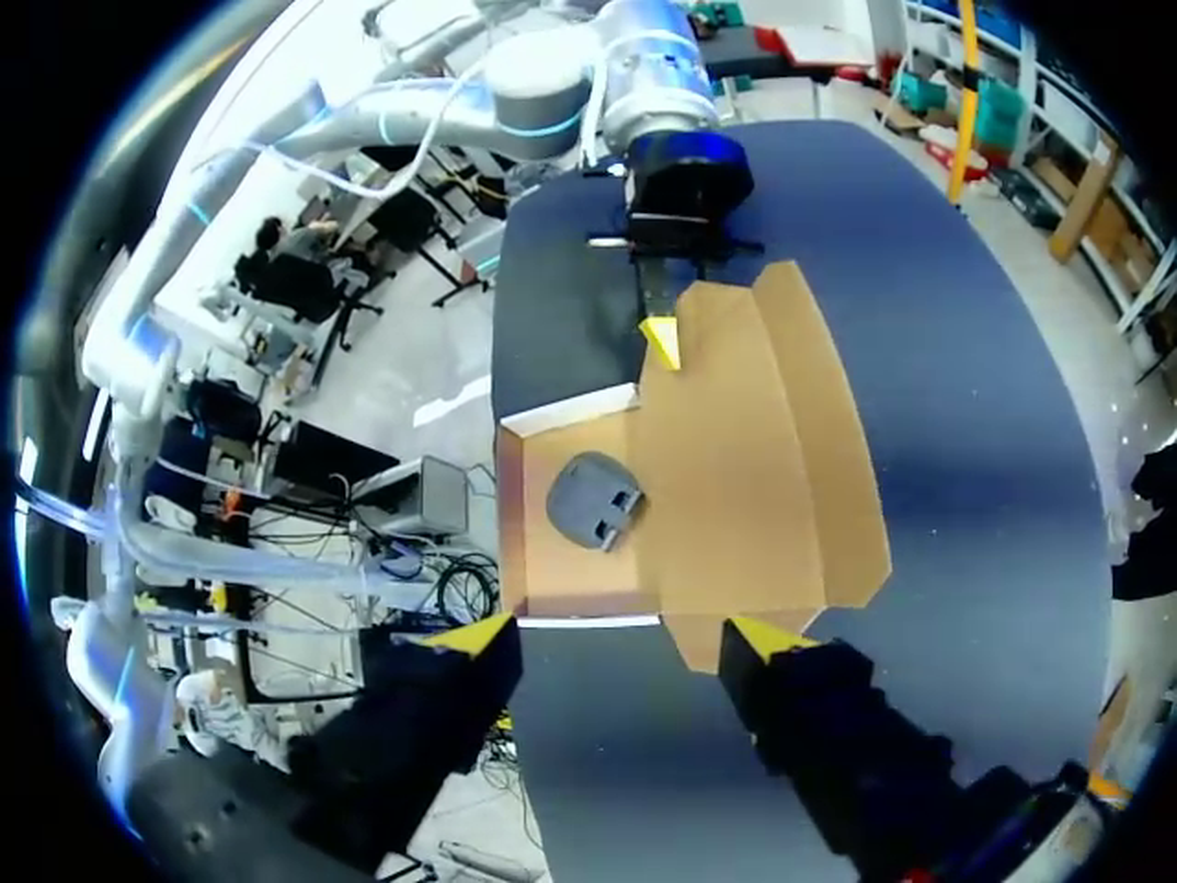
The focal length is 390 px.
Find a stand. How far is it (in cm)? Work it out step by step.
Pixel: (596, 501)
Opposite edges: (568, 539), (619, 462)
Apparent size = √((619 - 568)² + (539 - 462)²) = 92 px
Physical size ≈ 8.3 cm
Distance from the camera = focal length · physical size / apparent size = 390 · 8.3 / 92 = 35.2 cm
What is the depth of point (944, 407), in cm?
26.2
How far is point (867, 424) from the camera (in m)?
0.289
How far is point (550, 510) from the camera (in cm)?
35.5
